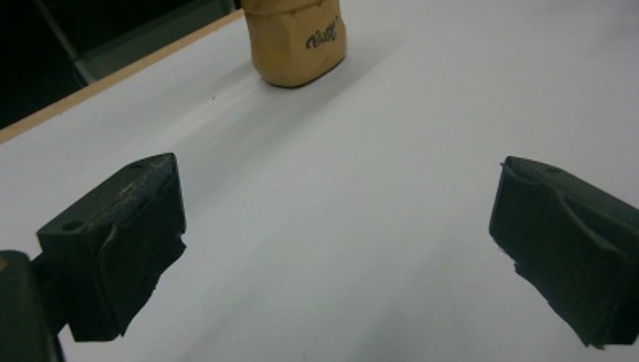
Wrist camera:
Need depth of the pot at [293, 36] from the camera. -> 26.2cm
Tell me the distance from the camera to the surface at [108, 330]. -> 6.7cm
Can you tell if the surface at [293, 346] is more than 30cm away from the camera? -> no
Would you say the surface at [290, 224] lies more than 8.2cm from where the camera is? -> yes
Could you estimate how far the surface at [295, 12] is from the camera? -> 25.4cm
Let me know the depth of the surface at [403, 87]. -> 26.5cm
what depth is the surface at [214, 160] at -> 24.1cm
